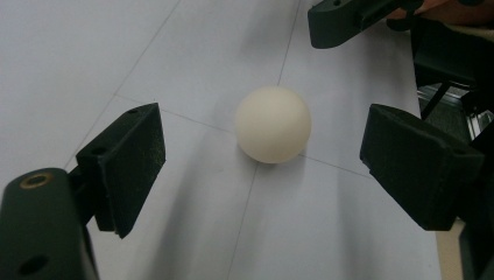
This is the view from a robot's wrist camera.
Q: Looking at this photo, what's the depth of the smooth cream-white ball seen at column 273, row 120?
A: 118 millimeters.
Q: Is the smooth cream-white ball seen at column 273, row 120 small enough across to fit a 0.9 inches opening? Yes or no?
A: No.
